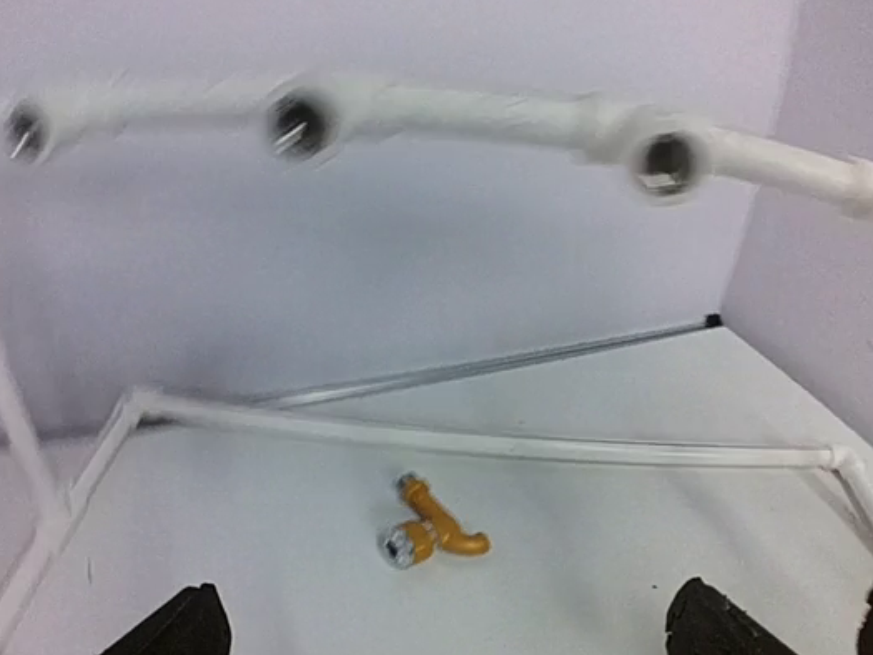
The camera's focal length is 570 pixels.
Prompt: Tell the distance of the fingers tips to the orange faucet.
Response: 15.9 inches

